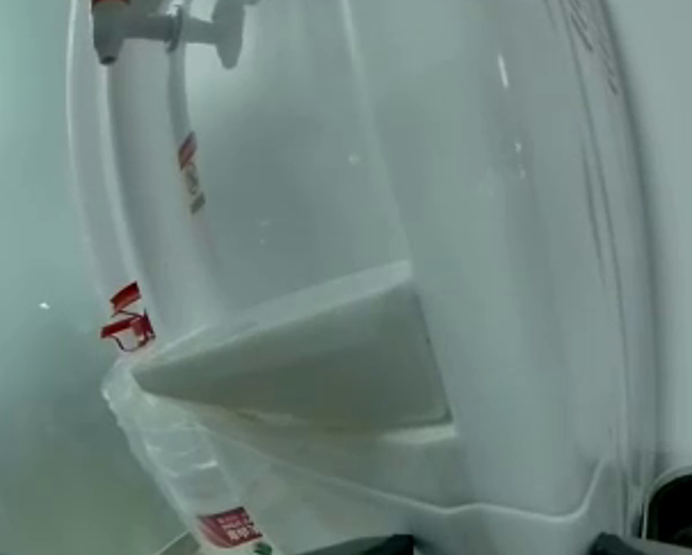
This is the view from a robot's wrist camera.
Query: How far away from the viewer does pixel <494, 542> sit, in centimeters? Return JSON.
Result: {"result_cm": 6.3}
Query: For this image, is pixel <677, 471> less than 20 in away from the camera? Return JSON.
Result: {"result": true}
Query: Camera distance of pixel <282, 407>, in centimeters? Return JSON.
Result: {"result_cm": 11.4}
